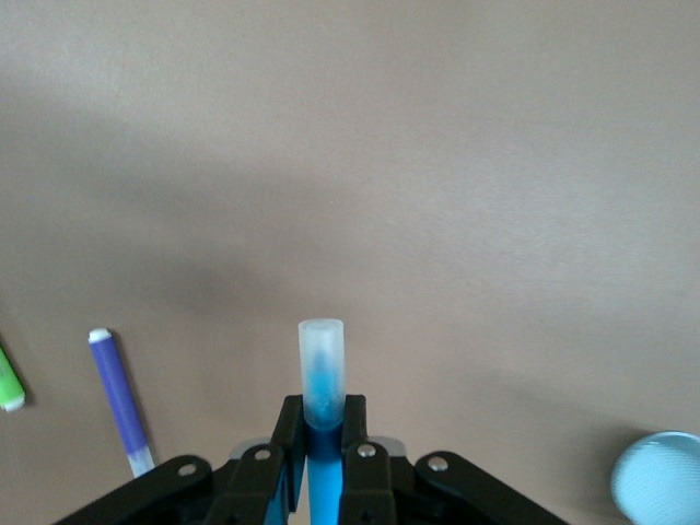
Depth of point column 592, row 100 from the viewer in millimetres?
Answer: 284
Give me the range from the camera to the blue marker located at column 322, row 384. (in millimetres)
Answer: 145
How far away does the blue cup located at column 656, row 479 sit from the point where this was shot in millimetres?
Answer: 311
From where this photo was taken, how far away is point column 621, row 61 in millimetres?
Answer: 280
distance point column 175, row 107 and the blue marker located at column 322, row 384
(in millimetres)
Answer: 237
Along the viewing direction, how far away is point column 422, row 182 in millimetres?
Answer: 295
